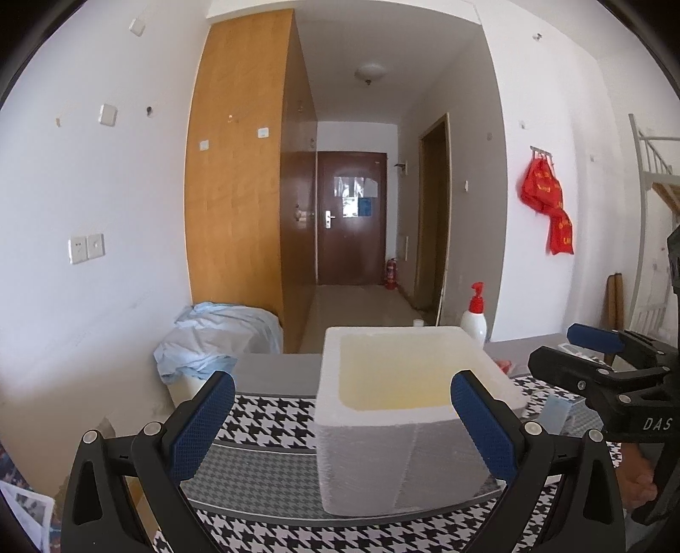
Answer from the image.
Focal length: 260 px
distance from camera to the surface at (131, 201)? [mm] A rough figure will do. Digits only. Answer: 799
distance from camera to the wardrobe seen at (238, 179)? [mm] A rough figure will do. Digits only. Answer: 1231
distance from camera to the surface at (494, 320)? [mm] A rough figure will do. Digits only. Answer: 1403
